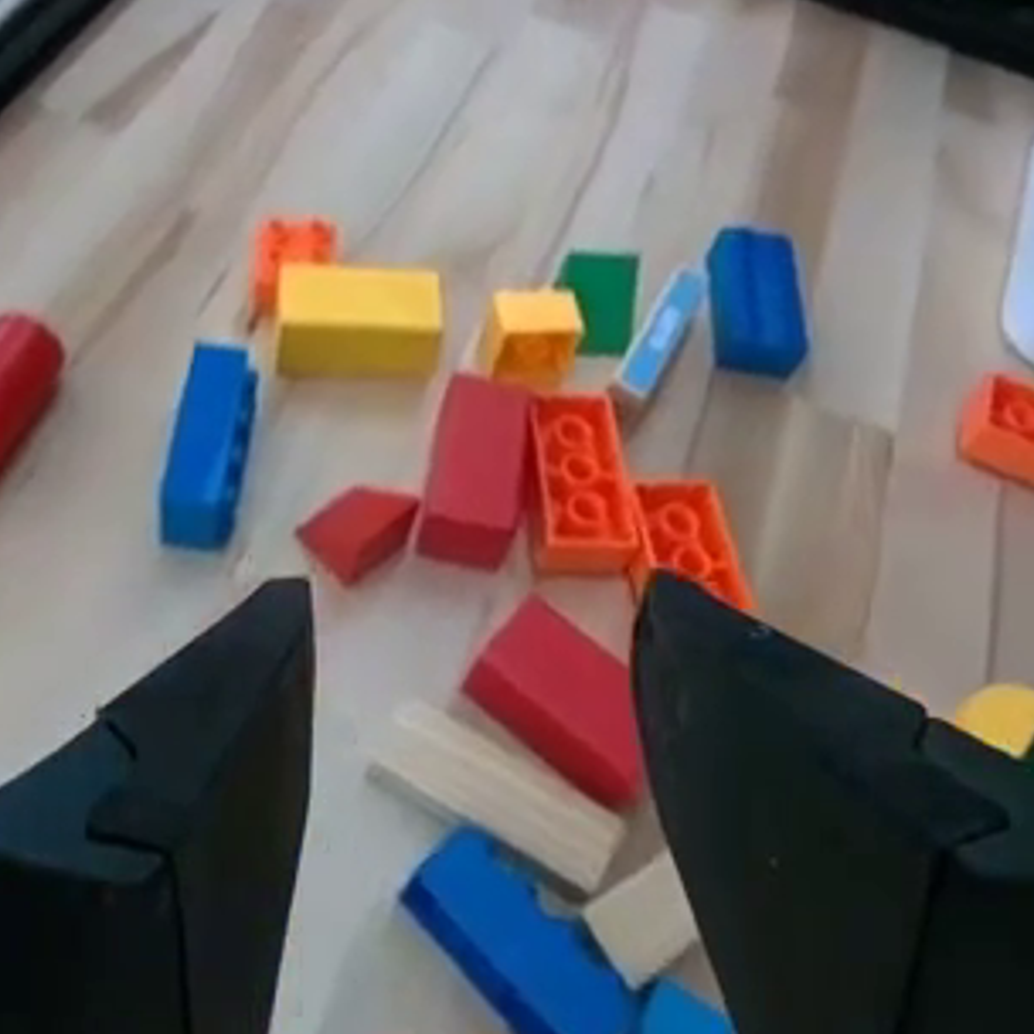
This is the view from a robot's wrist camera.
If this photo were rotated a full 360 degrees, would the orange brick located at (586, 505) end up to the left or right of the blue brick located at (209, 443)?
Right
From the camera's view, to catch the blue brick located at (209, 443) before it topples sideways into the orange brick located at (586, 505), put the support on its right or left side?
Right
